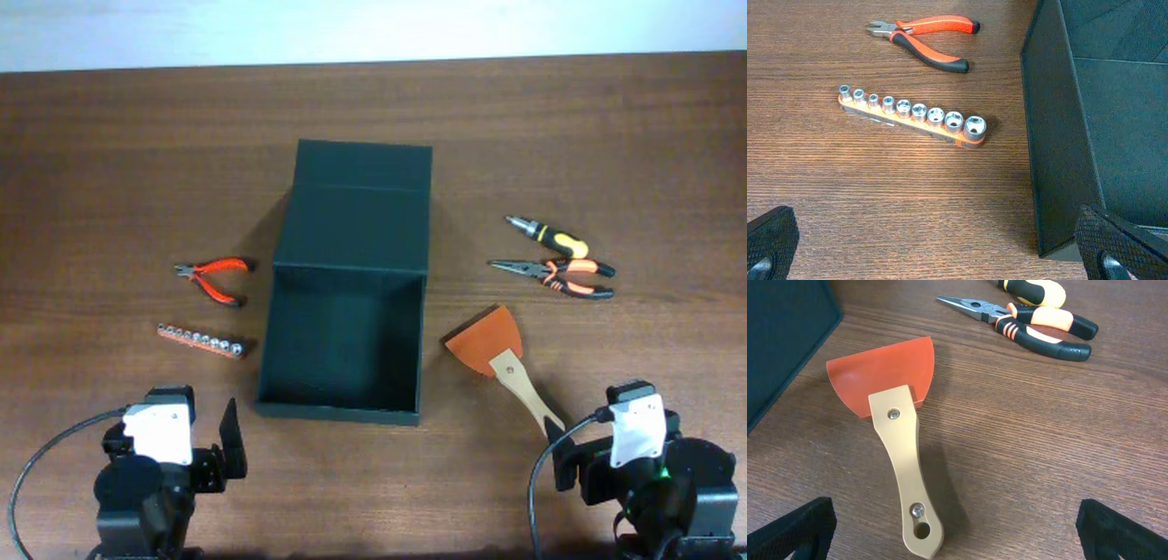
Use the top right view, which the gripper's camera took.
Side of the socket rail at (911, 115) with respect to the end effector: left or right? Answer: left
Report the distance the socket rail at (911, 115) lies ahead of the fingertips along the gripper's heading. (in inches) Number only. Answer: 5.4
